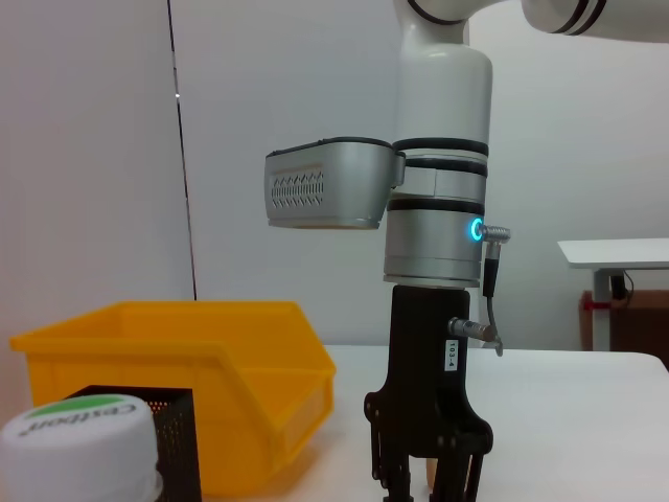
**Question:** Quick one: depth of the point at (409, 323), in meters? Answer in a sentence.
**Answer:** It's about 0.362 meters away.

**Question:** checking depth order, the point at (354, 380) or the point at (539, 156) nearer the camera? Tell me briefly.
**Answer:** Closer: the point at (354, 380)

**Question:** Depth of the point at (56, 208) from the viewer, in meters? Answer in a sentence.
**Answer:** It's roughly 0.674 meters from the lens.

